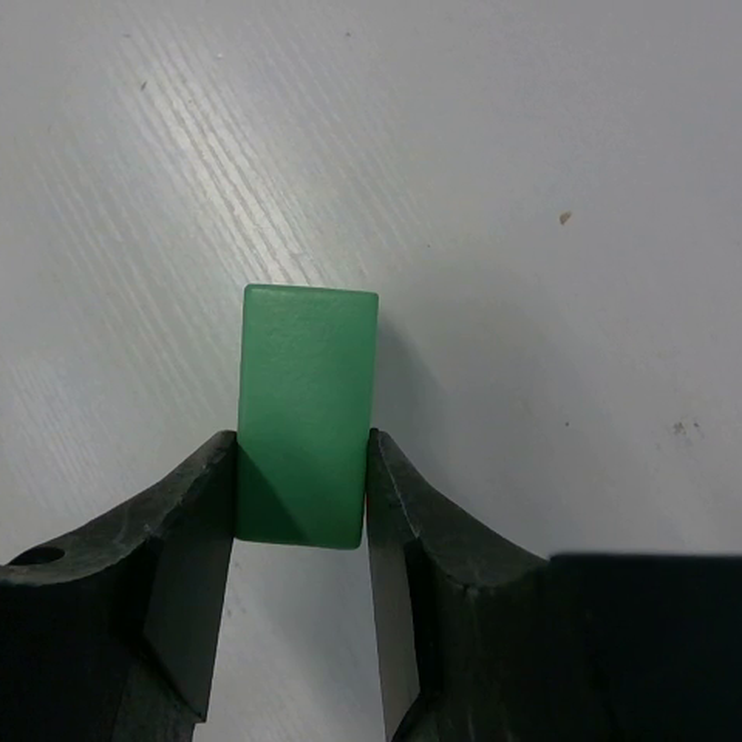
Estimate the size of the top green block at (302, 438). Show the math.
True span ~ 5.9 cm
Opposite edges: (296, 544), (312, 287)
Apparent span = sqrt((312 - 296)**2 + (544 - 287)**2) = 257 px
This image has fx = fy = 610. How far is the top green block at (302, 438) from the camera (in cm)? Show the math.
Distance from the camera = focal length * true span / apparent span = 610 * 5.9 / 257 = 14.0 cm
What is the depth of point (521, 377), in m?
0.209
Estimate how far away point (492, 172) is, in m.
0.205
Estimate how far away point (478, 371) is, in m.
0.210
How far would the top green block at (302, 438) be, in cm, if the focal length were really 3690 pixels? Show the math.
Distance from the camera = focal length * true span / apparent span = 3690 * 5.9 / 257 = 84.7 cm
